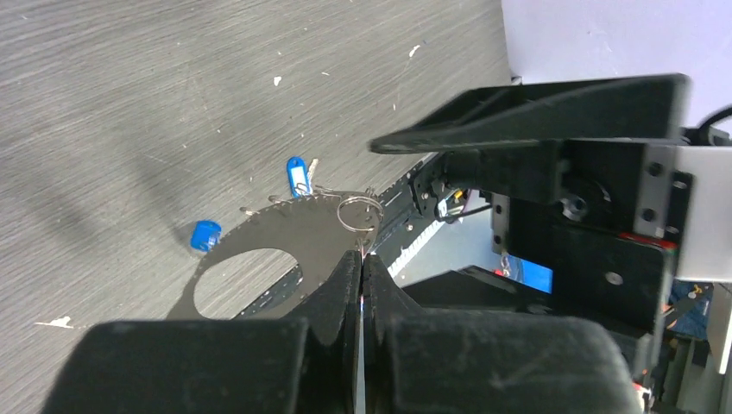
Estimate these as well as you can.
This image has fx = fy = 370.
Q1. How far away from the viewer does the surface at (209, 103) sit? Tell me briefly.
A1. About 13.3 inches from the camera.

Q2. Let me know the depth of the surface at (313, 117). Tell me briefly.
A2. The depth is 16.6 inches.

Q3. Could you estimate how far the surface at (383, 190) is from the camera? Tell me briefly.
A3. The depth is 20.6 inches.

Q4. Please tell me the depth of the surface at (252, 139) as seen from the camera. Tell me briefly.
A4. Looks like 14.7 inches.

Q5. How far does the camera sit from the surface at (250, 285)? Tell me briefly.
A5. Estimated at 15.6 inches.

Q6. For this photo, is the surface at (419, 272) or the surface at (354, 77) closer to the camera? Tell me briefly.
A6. The surface at (354, 77), by the look of it.

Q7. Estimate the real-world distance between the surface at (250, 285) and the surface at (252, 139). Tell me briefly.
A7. About 6.0 inches, straight-line.

